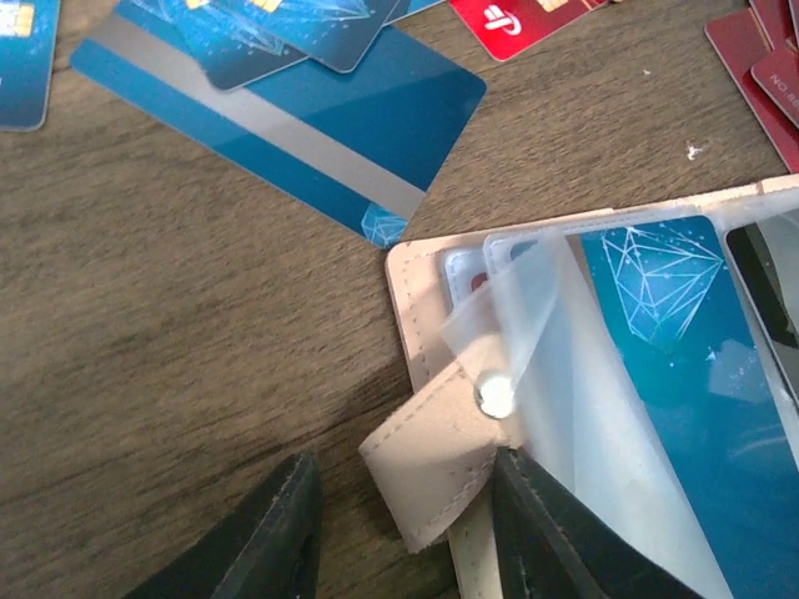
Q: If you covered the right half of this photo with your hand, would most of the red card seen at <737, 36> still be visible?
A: no
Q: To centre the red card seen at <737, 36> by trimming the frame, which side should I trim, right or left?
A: left
